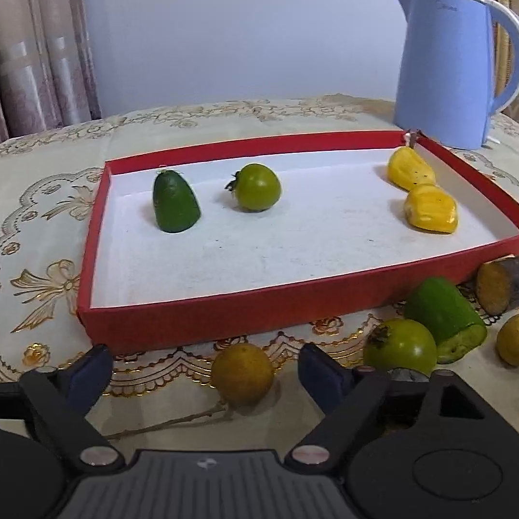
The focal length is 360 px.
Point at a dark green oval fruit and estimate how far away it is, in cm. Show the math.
Position in the image: (178, 211)
Edges: (169, 169), (181, 231)
Span in the image = √((181 - 169)² + (231 - 169)²) = 63 px
Actual span ≈ 4.5 cm
Depth = focal length · actual span / span in the image = 360 · 4.5 / 63 = 25.7 cm
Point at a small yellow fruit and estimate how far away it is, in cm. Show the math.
Position in the image: (242, 369)
Edges: (222, 351), (263, 397)
Span in the image = √((263 - 222)² + (397 - 351)²) = 62 px
Actual span ≈ 2.6 cm
Depth = focal length · actual span / span in the image = 360 · 2.6 / 62 = 15.1 cm
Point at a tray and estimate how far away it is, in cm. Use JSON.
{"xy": [335, 248], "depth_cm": 23.2}
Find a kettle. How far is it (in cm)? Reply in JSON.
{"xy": [445, 93], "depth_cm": 36.8}
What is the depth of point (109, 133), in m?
0.469
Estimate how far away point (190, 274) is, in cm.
22.1
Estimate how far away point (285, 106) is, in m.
0.538
